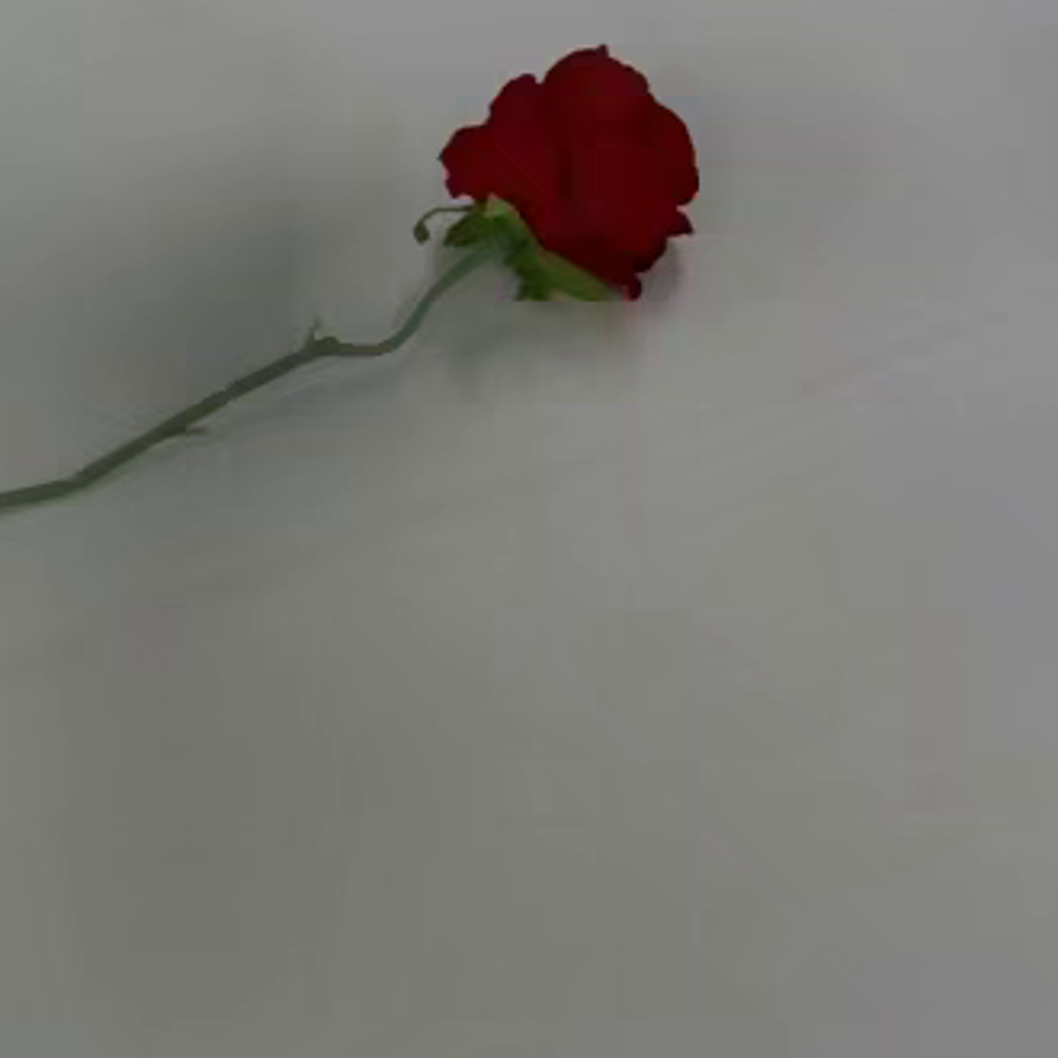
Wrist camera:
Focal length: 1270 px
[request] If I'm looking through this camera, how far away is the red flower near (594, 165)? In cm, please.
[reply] That's 41.1 centimeters.
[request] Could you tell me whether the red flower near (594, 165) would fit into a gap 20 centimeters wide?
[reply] yes
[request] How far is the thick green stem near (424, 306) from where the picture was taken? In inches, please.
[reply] I'd say 18.5 inches.
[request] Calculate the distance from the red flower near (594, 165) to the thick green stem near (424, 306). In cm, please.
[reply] Approximately 8.6 centimeters.
